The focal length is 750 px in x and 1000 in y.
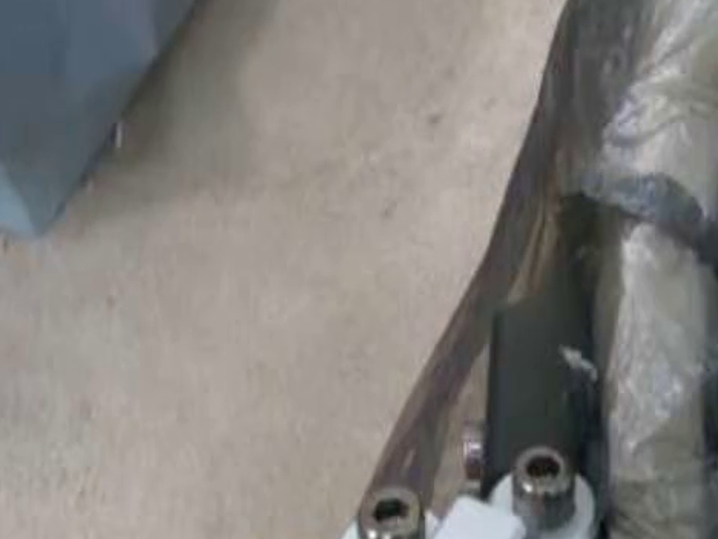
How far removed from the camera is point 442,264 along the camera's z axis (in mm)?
604

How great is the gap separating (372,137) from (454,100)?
0.269 ft

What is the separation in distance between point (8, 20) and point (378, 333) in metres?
0.277

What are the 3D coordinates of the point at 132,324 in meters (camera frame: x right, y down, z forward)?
(-0.164, 0.032, 0.601)

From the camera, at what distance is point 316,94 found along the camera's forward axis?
0.706 metres

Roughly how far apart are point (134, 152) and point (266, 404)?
0.231 metres

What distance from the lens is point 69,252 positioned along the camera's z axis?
0.641 meters

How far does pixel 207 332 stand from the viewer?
592 millimetres

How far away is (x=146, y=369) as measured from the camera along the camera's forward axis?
0.582 metres

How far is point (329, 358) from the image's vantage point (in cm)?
57.2

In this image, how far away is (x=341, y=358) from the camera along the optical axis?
57.1 centimetres

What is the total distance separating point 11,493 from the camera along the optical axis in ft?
1.789

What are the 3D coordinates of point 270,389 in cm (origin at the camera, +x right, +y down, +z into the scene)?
(-6.1, 6.5, 56.3)

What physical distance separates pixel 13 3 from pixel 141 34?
7.4 cm

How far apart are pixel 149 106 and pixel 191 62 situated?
2.07 inches

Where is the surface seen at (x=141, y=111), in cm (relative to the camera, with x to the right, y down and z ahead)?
(-18.5, -10.3, 71.0)

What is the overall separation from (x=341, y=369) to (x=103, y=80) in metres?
0.214

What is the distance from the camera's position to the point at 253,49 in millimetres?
740
